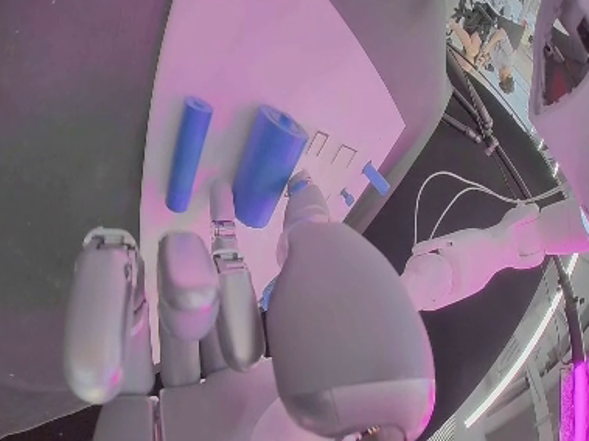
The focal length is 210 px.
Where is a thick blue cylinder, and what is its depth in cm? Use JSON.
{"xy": [274, 149], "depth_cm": 11.2}
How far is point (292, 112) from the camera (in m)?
0.140
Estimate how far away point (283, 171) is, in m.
0.121
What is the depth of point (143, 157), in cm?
9.5
